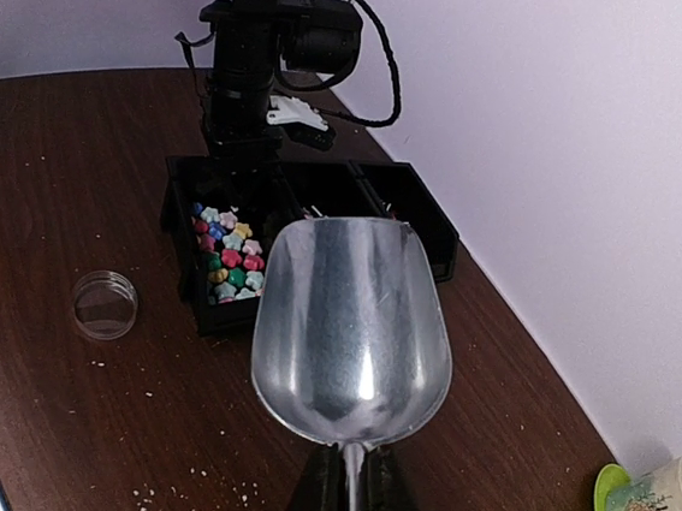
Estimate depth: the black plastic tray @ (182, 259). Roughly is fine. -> 385mm
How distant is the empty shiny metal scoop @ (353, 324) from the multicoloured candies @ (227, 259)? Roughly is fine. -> 332mm
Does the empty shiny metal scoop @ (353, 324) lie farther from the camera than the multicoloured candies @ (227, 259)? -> No
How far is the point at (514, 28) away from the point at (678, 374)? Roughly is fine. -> 605mm
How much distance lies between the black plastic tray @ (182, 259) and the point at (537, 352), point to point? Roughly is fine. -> 547mm
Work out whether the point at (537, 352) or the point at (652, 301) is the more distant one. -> The point at (537, 352)
